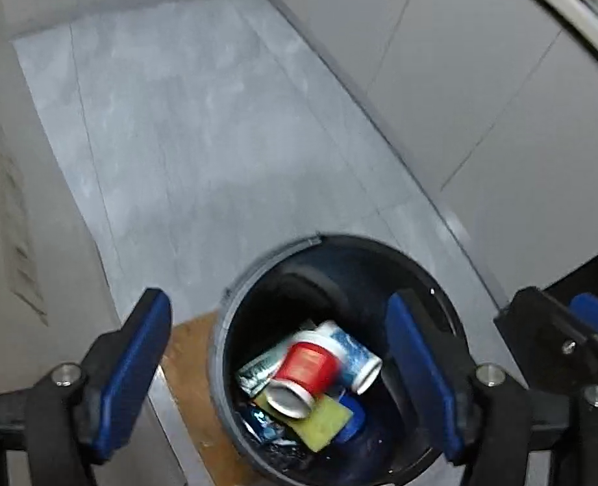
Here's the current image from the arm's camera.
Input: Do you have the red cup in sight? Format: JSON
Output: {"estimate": true}
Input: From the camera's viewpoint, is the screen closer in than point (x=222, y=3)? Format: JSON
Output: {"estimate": null}
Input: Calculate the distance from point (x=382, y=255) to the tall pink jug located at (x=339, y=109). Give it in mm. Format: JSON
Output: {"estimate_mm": null}
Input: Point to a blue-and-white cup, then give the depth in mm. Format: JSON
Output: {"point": [352, 352], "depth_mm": 473}
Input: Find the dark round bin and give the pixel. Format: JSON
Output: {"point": [424, 462]}
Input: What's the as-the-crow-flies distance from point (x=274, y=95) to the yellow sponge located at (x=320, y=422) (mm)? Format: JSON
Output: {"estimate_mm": 1214}
